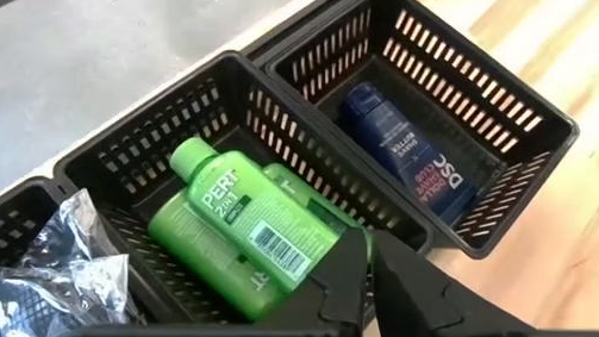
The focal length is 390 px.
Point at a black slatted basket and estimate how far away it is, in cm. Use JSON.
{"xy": [504, 136], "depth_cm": 25.9}
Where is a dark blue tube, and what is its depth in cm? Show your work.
Location: (380, 128)
Edges: (347, 97), (463, 206)
Size in pixels = √((463 - 347)² + (206 - 97)²) = 159 px
Actual size ≈ 10.3 cm
Depth = focal length × actual size / size in pixels = 390 × 10.3 / 159 = 25.3 cm
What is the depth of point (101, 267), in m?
0.155
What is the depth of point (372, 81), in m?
0.284
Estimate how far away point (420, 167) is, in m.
0.245
